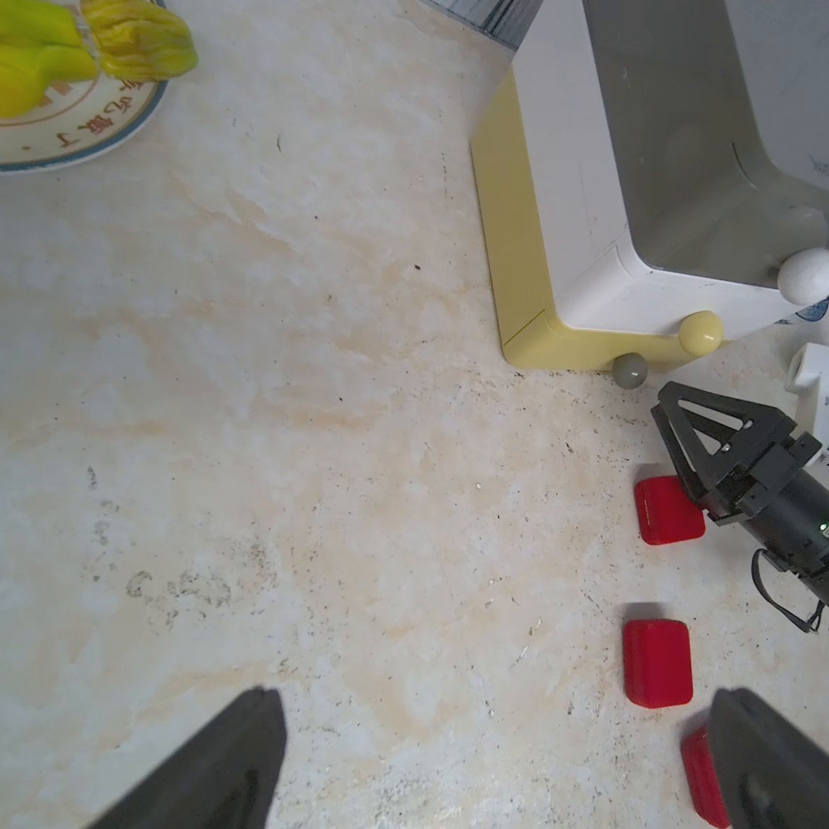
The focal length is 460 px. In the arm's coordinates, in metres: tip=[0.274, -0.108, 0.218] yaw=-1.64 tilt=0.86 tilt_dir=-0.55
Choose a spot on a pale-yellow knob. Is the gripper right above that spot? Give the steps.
Pale-yellow knob: pixel (704, 329)
Spot straight below the gripper: (316, 622)
Offset right in the image ≈ 0.212 m
Offset up in the image ≈ 0.171 m
Image right, in the arm's axes = (cos(yaw), sin(yaw)) = (cos(-1.64), sin(-1.64)) = (-0.069, -0.998)
Image up, in the arm's axes = (-sin(yaw), cos(yaw)) = (0.998, -0.069)
Move = offset right × image right + offset up × image up = 0.212 × (-0.069, -0.998) + 0.171 × (0.998, -0.069) = (0.156, -0.223) m
New position = tip + move = (0.274, -0.108) + (0.156, -0.223) = (0.430, -0.331) m
Distance to move = √(0.156² + (-0.223)²) = 0.272 m
Lined up (within 0.02 m)? 0.272 ≥ 0.02, so no
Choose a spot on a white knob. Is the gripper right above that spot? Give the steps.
White knob: pixel (810, 271)
Spot straight below the gripper: (316, 622)
Offset right in the image ≈ 0.199 m
Offset up in the image ≈ 0.165 m
Image right, in the arm's axes = (cos(yaw), sin(yaw)) = (cos(-1.64), sin(-1.64)) = (-0.069, -0.998)
Image up, in the arm's axes = (-sin(yaw), cos(yaw)) = (0.998, -0.069)
Move = offset right × image right + offset up × image up = 0.199 × (-0.069, -0.998) + 0.165 × (0.998, -0.069) = (0.151, -0.210) m
New position = tip + move = (0.274, -0.108) + (0.151, -0.210) = (0.425, -0.318) m
Distance to move = √(0.151² + (-0.210)²) = 0.259 m
Lined up (within 0.02 m)? 0.259 ≥ 0.02, so no
